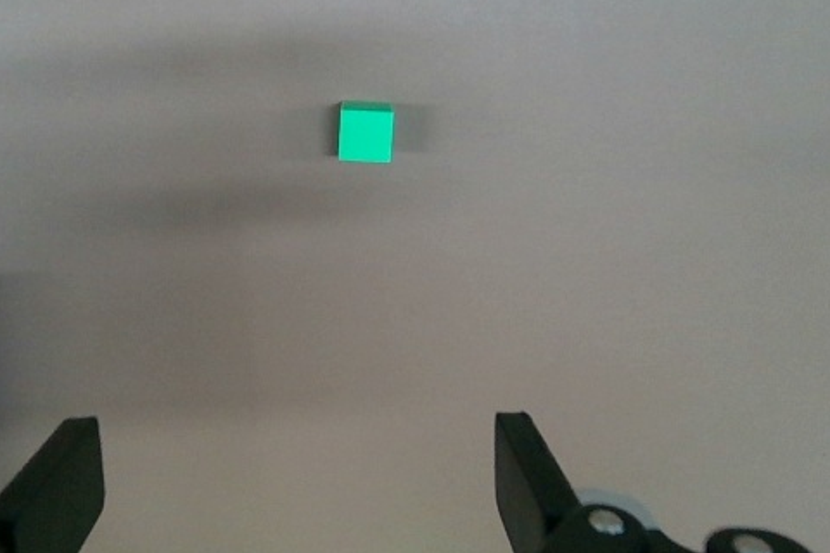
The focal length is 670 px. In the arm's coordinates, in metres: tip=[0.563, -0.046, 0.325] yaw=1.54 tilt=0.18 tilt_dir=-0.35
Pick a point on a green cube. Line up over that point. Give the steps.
Green cube: at (363, 120)
Where the gripper would land: (347, 144)
Error right in the picture ≈ 0.012 m
Error up in the picture ≈ 0.016 m
Picture right, in the arm's axes = (cos(yaw), sin(yaw)) = (cos(1.54), sin(1.54)) = (0.031, 1.000)
Picture up, in the arm's axes = (-sin(yaw), cos(yaw)) = (-1.000, 0.031)
Move = error right × picture right + error up × picture up = 0.012 × (0.031, 1.000) + 0.016 × (-1.000, 0.031) = (-0.016, 0.012) m
Target = tip + move = (0.563, -0.046) + (-0.016, 0.012) = (0.547, -0.034) m
Distance to move = √((-0.016)² + 0.012²) = 0.02000 m
Lined up to begin with (within 0.02 m)? 0.02000 ≥ 0.02, so no
